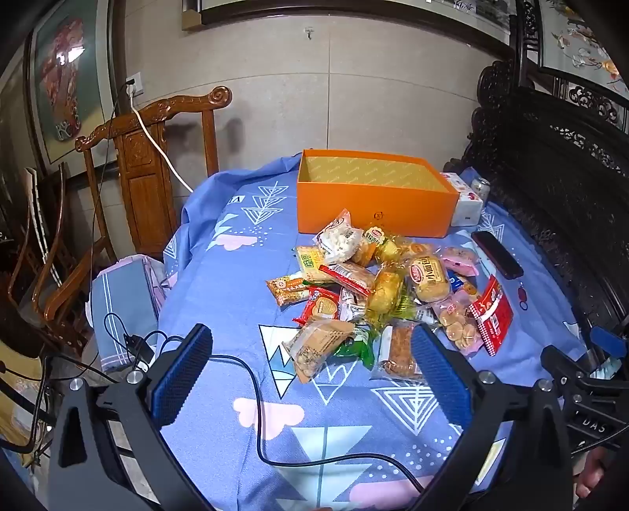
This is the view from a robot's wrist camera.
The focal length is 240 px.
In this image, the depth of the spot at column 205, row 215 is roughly 590 millimetres.
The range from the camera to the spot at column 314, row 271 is 383 millimetres.
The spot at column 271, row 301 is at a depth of 372 millimetres.
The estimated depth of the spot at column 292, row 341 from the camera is 289 millimetres.
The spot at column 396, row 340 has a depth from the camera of 291 millimetres.
